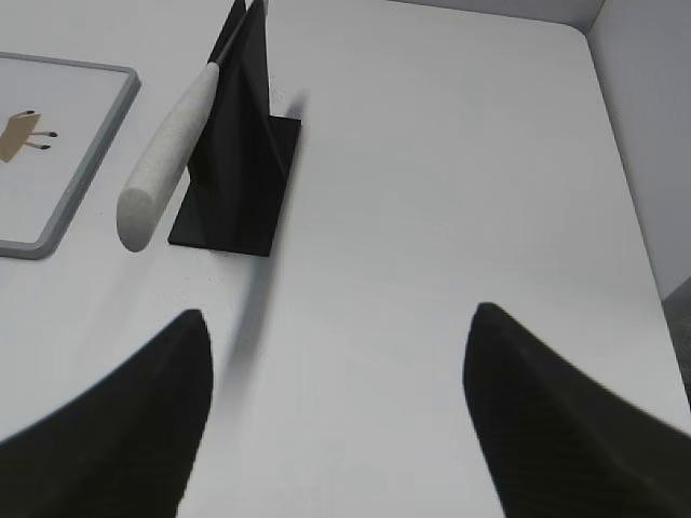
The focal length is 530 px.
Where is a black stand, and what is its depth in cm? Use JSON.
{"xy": [241, 161], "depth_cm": 40.2}
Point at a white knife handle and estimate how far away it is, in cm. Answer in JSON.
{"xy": [145, 196], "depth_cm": 25.4}
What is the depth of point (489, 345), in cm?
10.5
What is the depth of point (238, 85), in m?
0.367
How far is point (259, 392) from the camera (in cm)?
35.1
